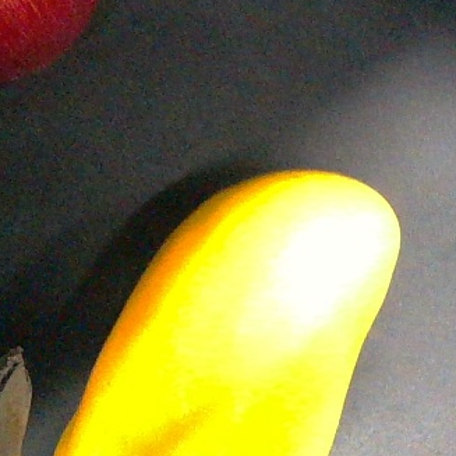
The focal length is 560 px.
The alignment correction needed for the mango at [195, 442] in the end effector's frame is 9 mm to the left and 26 mm down.
